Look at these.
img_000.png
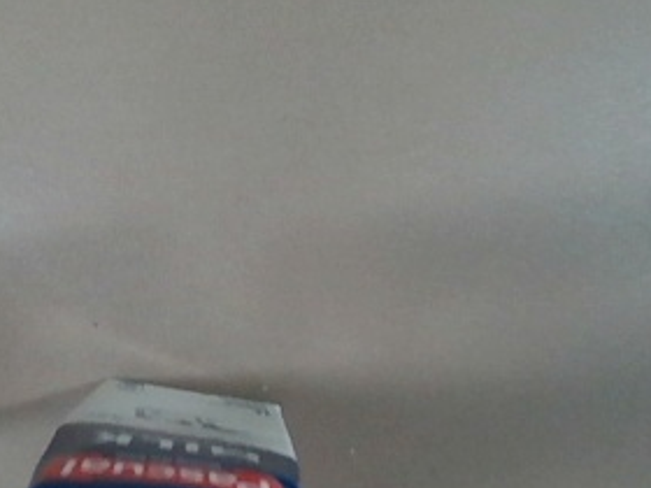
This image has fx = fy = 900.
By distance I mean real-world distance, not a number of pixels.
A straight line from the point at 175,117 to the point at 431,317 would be 130 mm long.
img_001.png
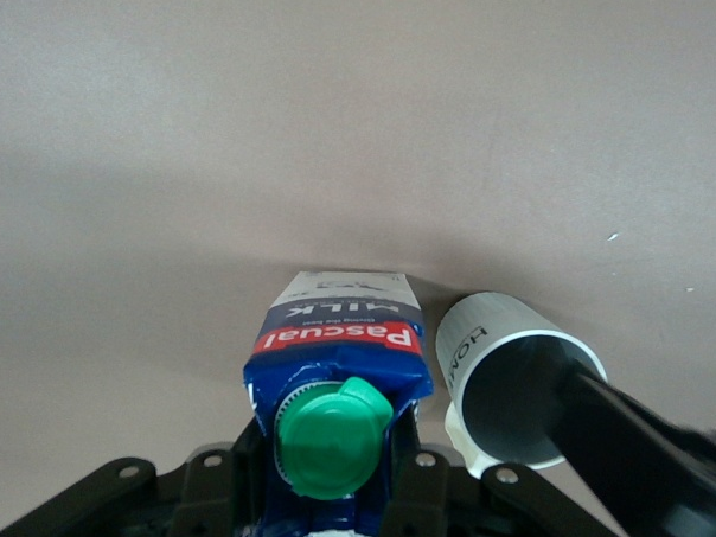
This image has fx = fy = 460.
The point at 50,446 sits 349 mm from the camera.
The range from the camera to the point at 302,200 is 313 mm.
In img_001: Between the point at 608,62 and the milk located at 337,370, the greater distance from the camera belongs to the point at 608,62.
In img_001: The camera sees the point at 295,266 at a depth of 321 mm.
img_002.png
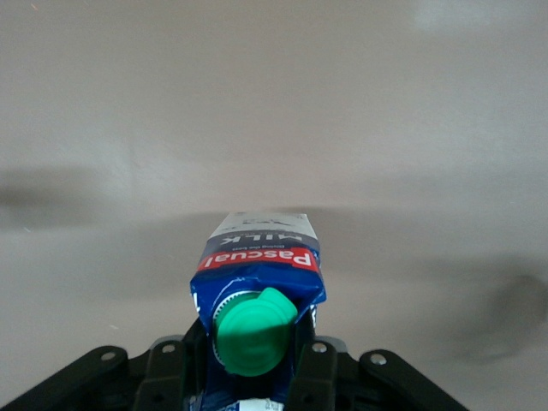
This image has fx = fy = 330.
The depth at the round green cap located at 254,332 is 129 mm.
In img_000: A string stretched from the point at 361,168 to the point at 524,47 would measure 78 mm.
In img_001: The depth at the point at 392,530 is 84 mm.
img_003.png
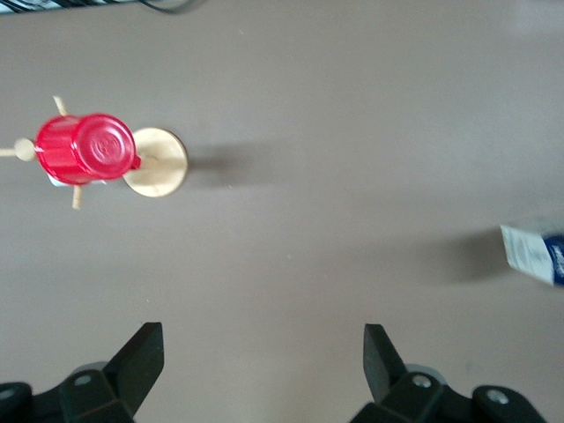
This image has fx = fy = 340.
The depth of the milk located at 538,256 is 497 mm.
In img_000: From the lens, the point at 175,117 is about 363 mm away.
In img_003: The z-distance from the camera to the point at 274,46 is 583 mm.
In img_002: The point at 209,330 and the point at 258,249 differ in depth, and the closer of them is the point at 209,330.
